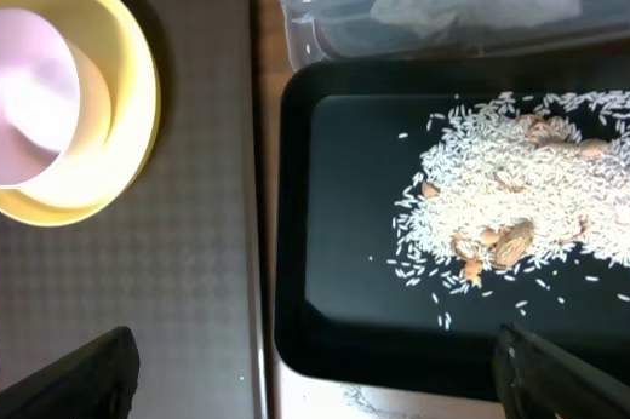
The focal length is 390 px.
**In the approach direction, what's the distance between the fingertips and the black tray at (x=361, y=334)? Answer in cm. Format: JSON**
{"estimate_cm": 13.7}

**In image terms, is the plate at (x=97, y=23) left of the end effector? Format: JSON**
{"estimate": true}

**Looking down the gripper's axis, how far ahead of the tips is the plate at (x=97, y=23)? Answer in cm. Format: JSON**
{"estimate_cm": 25.1}

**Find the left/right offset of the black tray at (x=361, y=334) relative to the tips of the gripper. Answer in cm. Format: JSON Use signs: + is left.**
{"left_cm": -3.6}

